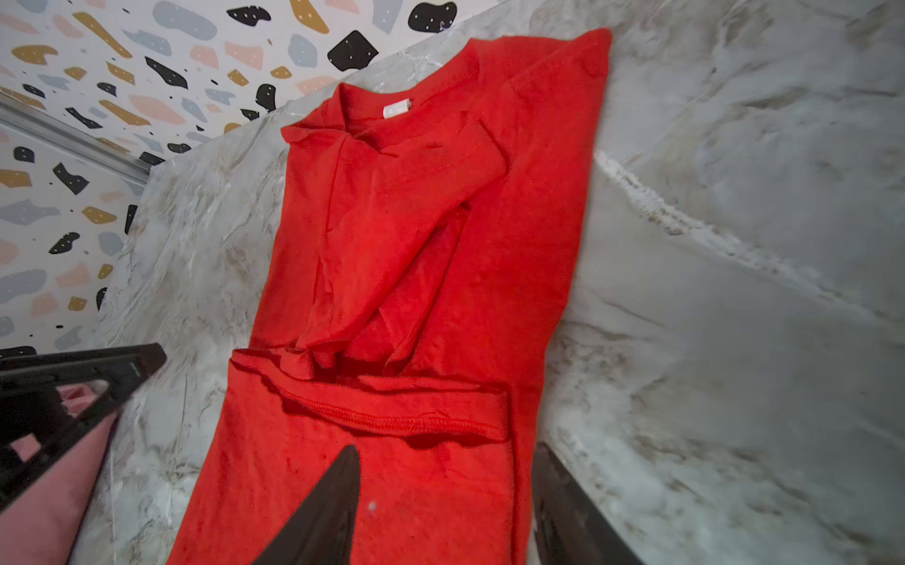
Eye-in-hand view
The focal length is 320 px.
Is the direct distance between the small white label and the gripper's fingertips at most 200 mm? no
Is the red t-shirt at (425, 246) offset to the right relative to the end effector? no
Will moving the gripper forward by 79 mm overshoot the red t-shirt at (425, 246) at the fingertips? no
